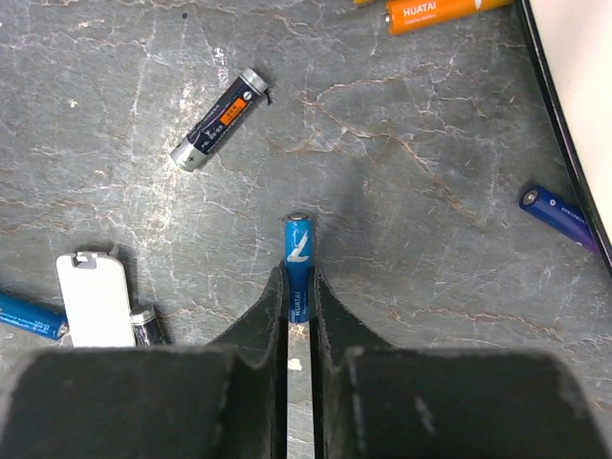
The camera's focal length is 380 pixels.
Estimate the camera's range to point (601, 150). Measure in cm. Around 12.2 cm.
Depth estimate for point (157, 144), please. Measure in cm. The depth is 14.0 cm.
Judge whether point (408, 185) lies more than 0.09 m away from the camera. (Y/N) Y
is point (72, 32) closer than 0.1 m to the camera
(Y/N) N
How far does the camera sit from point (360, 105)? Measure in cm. Roughly 13.4 cm from the viewpoint.
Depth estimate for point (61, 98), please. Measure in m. Somewhere near 0.136 m.
